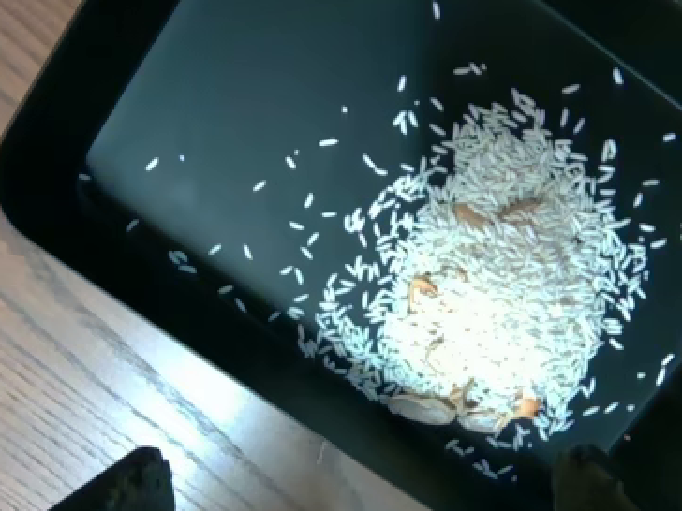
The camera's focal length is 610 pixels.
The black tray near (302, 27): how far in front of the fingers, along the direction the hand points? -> 18.0 centimetres
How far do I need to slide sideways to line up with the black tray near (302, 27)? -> left by 2.1 centimetres
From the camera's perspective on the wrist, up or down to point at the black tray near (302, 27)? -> up
